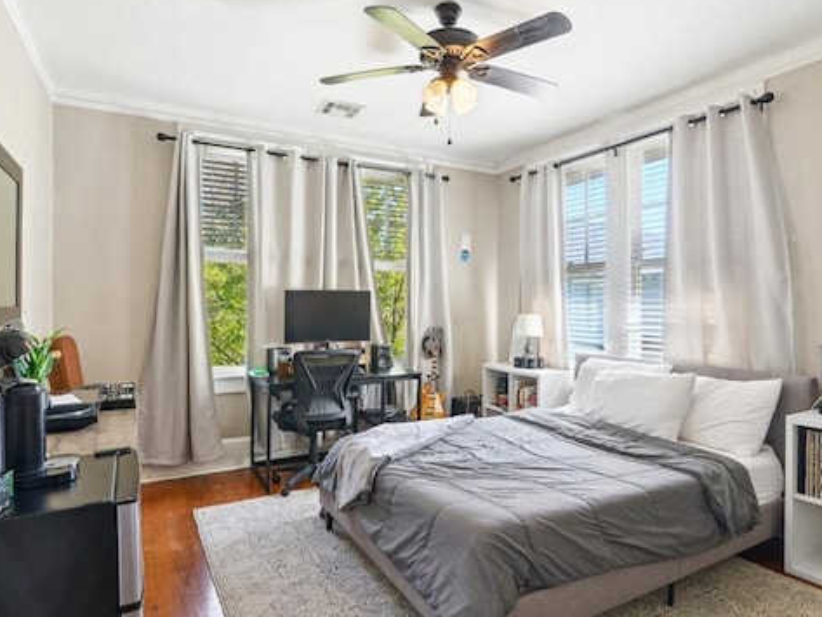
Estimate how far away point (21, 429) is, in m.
1.246
